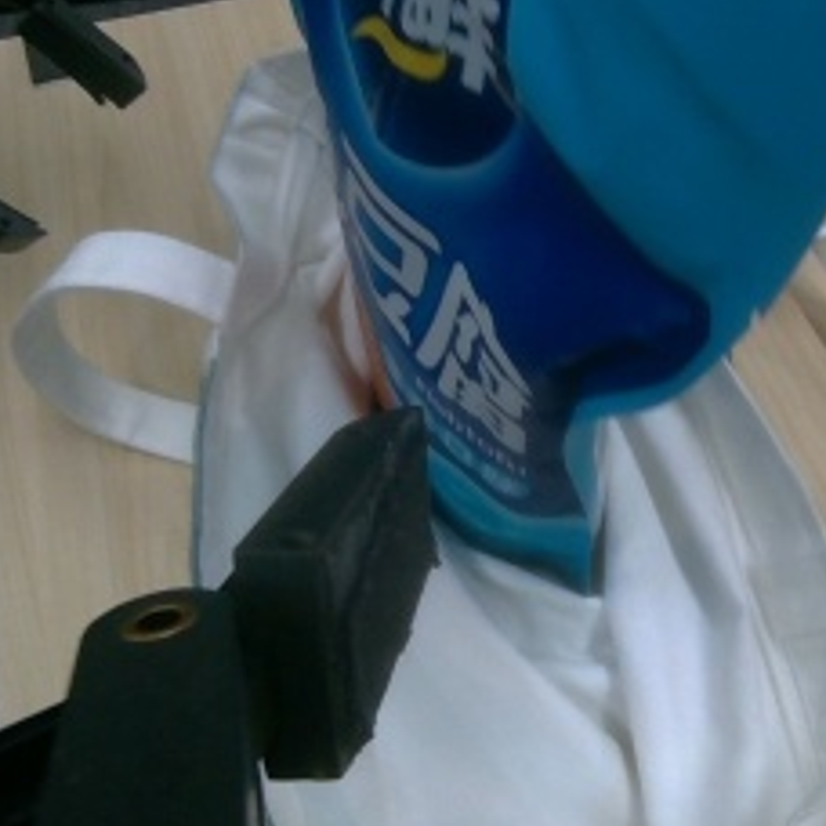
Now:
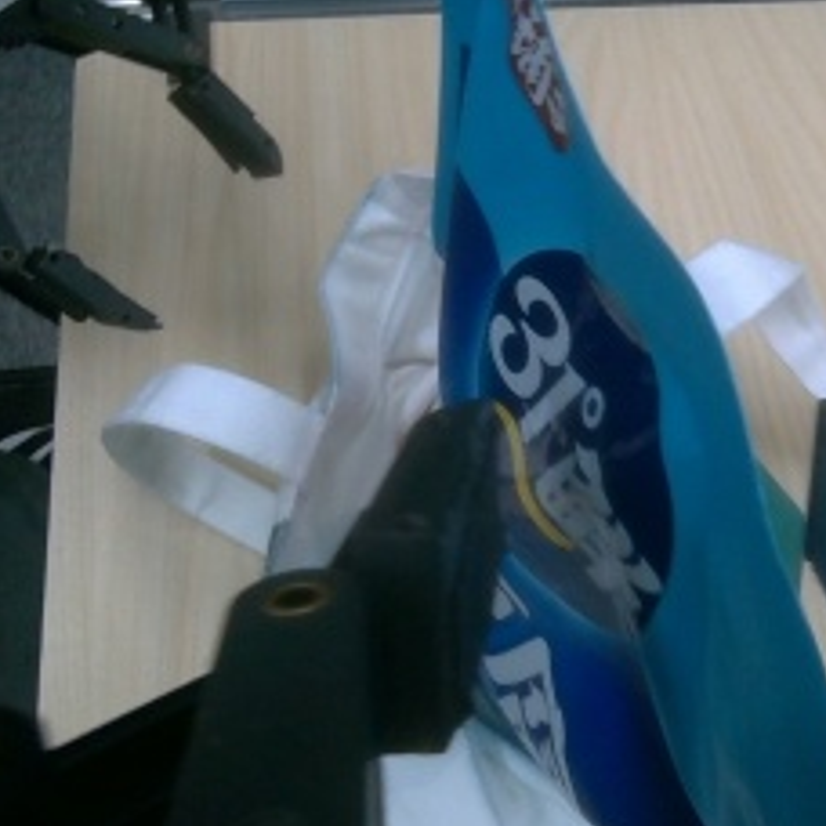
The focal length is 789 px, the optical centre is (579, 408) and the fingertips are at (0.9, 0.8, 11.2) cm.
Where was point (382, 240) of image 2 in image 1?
[264, 133]
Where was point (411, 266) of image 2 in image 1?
[298, 161]
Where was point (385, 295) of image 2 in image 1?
[278, 188]
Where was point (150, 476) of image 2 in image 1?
[75, 404]
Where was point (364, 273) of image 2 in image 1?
[252, 165]
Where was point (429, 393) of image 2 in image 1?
[338, 268]
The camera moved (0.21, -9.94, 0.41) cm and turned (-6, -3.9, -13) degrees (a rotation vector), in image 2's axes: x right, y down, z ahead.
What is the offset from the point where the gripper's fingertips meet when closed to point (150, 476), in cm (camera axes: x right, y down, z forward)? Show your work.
In image 1: (75, 404)
Lens distortion: small
With the camera's turn undone = (75, 404) rotated by (6, 3.9, 13) degrees = (164, 219)
Disparity in y = 219 − 476 = -257 px
Pixels from centre = 219 − 408 = -189 px
Depth = (focal length × move down − pixels from centre × move ahead) / disparity = (789 × (-9.94) − (-189) × 0.41) / (-257) = (-7842.66 − (-77.49)) / (-257) = -7765.17 / (-257) = 30.2 cm
Right of the camera ≈ -16.6 cm
Down from the camera ≈ 2.6 cm
From the fingertips = (right, down, depth) − fingertips = (-16.6, 2.6, 30.2) − (0.9, 0.8, 11.2) = (-17.5, 1.8, 19.0) cm
Between the fingers? no
